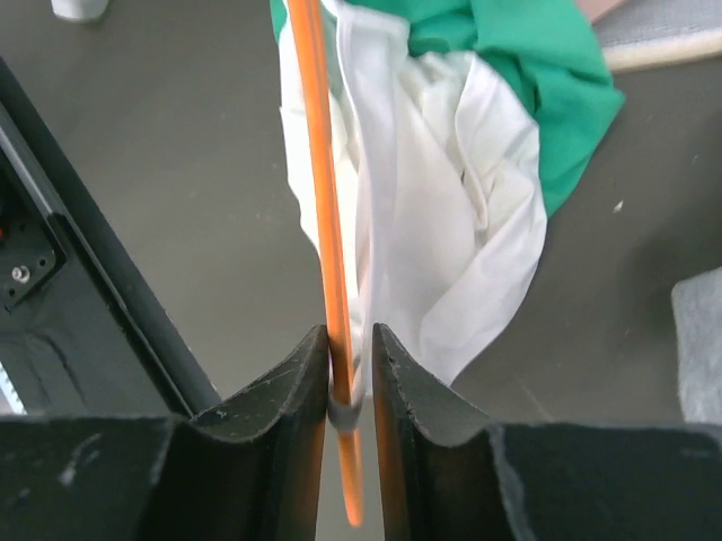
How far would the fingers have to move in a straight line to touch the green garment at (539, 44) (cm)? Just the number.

19.9

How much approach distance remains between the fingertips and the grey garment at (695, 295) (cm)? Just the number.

4.3

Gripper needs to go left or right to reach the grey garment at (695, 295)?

right

